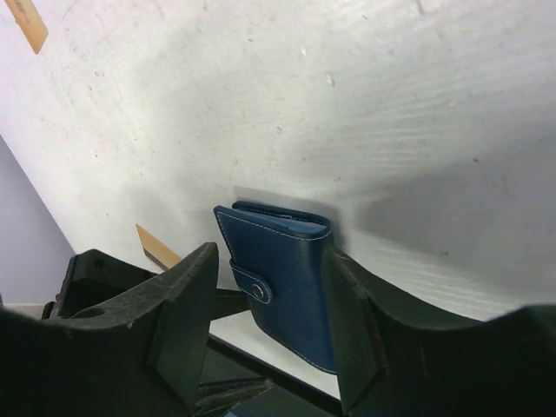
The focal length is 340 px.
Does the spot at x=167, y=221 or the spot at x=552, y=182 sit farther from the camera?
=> The spot at x=167, y=221 is farther.
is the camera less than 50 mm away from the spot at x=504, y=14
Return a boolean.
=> False
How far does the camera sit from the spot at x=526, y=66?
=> That's 90 mm.
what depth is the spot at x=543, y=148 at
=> Roughly 96 mm.
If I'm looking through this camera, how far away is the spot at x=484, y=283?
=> Somewhere near 129 mm.
